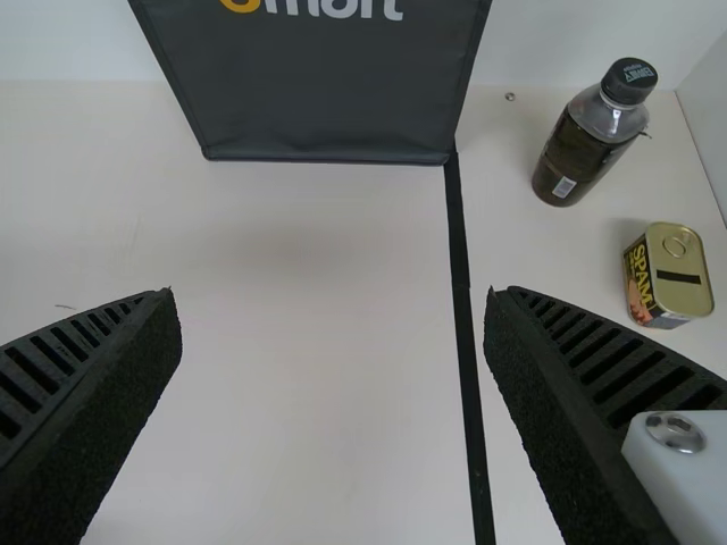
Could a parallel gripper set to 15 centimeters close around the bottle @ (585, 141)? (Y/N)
Y

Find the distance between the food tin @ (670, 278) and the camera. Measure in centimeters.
43.0 centimeters

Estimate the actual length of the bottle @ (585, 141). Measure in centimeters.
16.6 centimeters

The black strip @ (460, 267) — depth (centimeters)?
48.3 centimeters

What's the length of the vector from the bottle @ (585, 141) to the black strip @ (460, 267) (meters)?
0.172 meters

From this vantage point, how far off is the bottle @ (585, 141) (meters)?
0.427 meters

